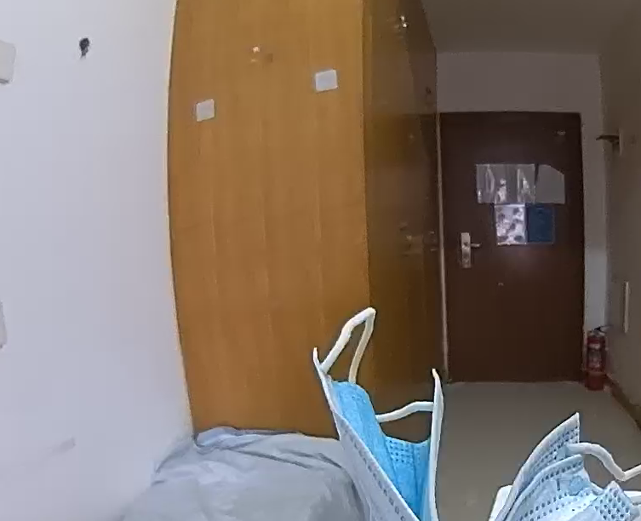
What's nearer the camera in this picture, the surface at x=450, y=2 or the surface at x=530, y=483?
the surface at x=530, y=483
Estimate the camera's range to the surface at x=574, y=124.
approx. 11 ft
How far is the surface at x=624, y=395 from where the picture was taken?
approx. 9 ft
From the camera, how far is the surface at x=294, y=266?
approx. 5 ft
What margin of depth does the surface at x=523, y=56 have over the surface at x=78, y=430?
approx. 8 ft
